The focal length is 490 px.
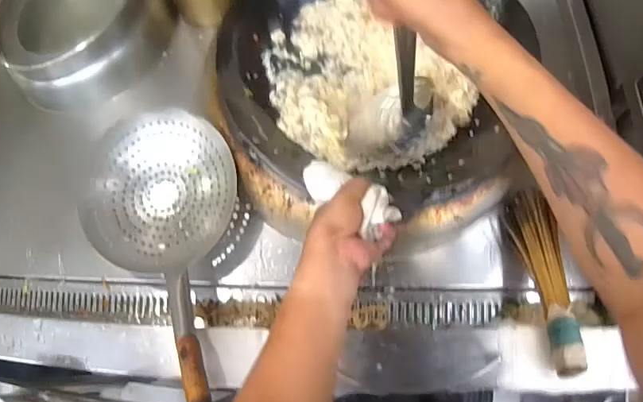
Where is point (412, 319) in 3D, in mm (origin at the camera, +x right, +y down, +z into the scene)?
(141, 182, 739)

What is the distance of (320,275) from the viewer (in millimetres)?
457

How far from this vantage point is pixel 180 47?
35.94 inches

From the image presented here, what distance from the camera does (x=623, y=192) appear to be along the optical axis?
28.9cm

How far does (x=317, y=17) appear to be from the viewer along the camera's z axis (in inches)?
28.99

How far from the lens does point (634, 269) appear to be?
292 mm

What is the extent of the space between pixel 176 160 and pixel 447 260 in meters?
0.537

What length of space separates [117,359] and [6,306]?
0.281 meters

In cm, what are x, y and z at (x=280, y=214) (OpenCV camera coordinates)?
(-5.9, 1.9, 71.8)

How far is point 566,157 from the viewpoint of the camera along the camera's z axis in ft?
0.997

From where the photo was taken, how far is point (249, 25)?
687 millimetres

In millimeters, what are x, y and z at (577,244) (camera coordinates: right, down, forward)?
(188, 29, 326)

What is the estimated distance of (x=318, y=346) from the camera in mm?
424

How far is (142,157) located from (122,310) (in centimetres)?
25.5

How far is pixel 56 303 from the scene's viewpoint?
2.473 feet
